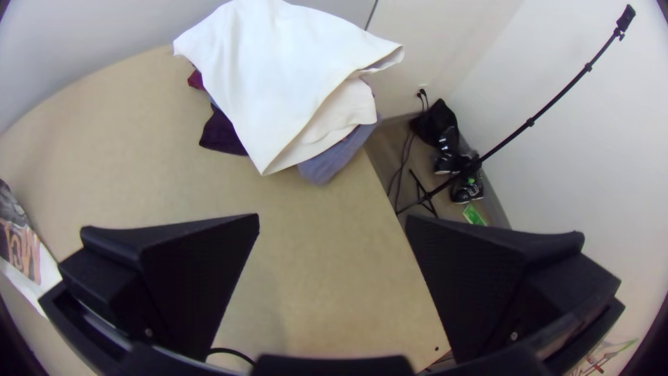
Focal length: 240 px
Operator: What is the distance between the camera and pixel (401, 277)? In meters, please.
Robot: The camera is 0.308 meters from pixel (401, 277).
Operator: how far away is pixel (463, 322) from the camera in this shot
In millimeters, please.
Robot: 56 millimeters or so.
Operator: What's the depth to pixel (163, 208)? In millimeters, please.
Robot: 271 millimeters, roughly.
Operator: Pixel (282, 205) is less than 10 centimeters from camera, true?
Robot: no
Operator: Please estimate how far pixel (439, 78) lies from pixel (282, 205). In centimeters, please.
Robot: Somewhere around 128.8 centimeters.
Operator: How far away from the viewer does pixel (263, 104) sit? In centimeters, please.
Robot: Close to 27.0 centimeters.
